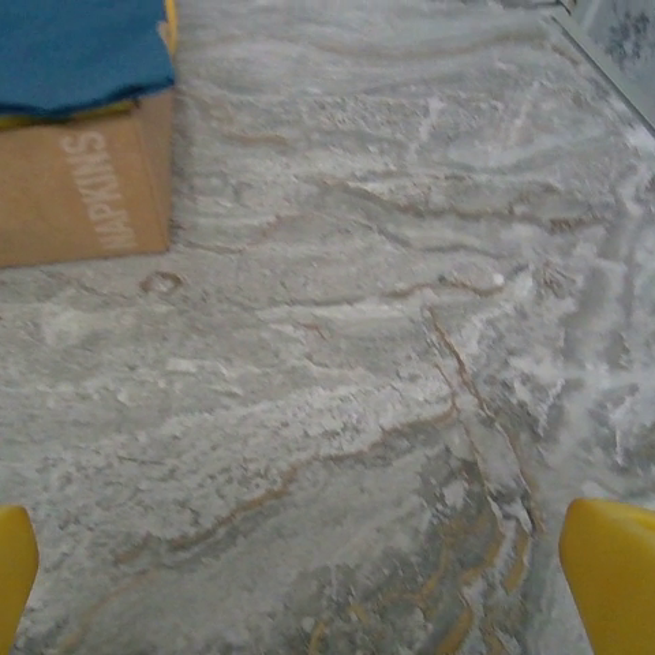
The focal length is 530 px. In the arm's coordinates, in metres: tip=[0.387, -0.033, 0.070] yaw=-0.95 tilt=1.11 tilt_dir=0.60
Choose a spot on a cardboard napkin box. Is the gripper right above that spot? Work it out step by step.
Cardboard napkin box: at (12, 197)
Going straight down, the gripper lands at: (295, 595)
Offset right in the image ≈ -0.090 m
Offset up in the image ≈ 0.110 m
Image right, in the arm's axes = (cos(yaw), sin(yaw)) = (cos(-0.95), sin(-0.95)) = (0.582, -0.813)
Image up, in the arm's axes = (-sin(yaw), cos(yaw)) = (0.813, 0.582)
Move = offset right × image right + offset up × image up = -0.090 × (0.582, -0.813) + 0.110 × (0.813, 0.582) = (0.037, 0.137) m
New position = tip + move = (0.387, -0.033) + (0.037, 0.137) = (0.424, 0.104) m
Distance to move = √(0.037² + 0.137²) = 0.142 m
Lined up (within 0.02 m)? 0.142 ≥ 0.02, so no
